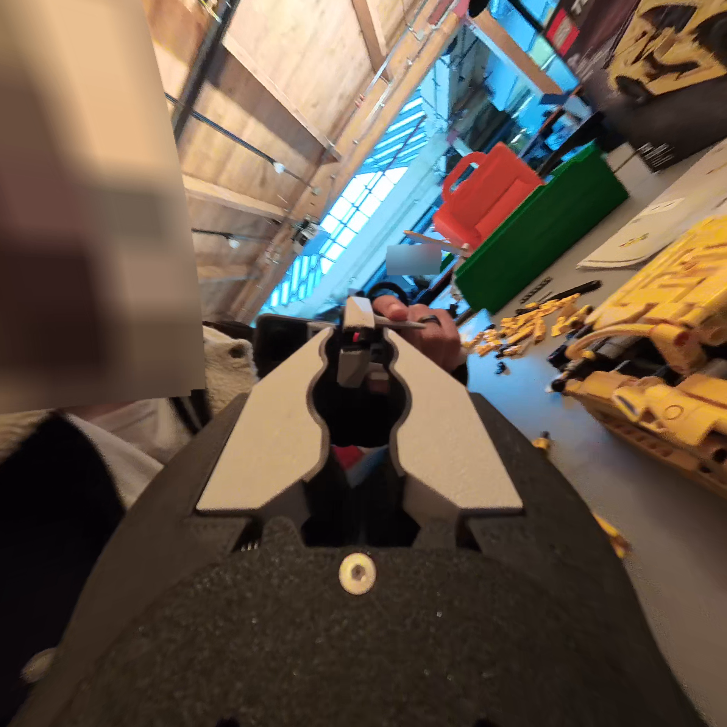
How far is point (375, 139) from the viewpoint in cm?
464.0

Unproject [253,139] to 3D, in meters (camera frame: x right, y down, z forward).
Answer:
(-1.296, -2.644, 3.595)

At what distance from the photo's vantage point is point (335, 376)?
0.226m

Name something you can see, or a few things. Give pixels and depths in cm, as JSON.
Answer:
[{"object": "counter", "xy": [523, 409], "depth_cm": 27.2}]

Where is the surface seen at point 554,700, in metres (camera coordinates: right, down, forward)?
(0.024, 0.042, 0.038)

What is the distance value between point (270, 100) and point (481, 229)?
367.4 centimetres

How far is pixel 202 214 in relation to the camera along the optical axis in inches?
150.25

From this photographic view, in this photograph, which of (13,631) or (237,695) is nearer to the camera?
(237,695)

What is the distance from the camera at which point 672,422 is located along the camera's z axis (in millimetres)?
106

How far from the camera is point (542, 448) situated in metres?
0.211

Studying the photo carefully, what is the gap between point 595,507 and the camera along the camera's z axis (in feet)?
0.512

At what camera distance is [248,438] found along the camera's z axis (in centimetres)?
7.9

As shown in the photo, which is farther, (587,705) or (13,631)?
(13,631)

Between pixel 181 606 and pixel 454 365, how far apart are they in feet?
0.823

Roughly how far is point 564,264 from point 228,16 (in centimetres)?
297.8

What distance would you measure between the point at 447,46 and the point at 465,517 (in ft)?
20.134

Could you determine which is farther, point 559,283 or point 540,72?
point 540,72

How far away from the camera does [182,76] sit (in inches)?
96.44
